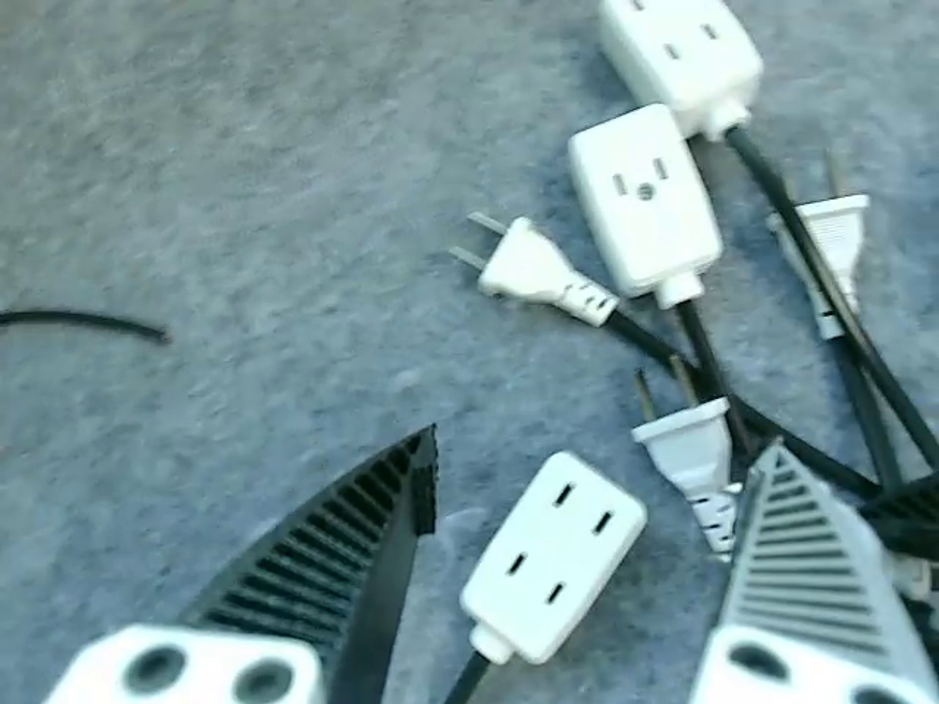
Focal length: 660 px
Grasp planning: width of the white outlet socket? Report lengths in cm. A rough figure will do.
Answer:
3
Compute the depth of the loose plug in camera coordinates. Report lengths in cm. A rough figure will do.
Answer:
20
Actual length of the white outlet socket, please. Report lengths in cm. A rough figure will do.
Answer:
6
